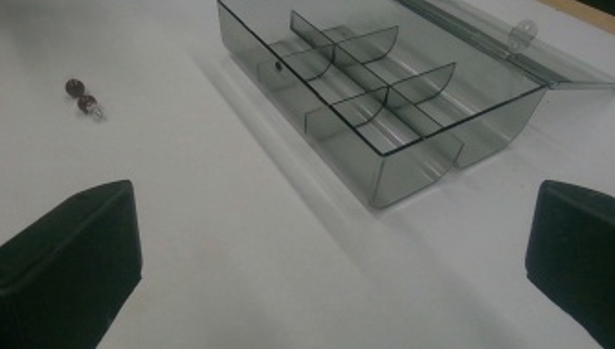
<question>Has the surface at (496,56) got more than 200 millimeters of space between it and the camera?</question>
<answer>Yes.</answer>
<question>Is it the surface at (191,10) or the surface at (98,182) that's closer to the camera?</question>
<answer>The surface at (98,182).</answer>
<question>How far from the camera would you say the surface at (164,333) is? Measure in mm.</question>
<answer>Around 161 millimeters.</answer>
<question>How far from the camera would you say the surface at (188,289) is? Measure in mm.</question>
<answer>Around 175 millimeters.</answer>
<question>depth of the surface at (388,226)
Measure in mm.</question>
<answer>Around 208 millimeters.</answer>
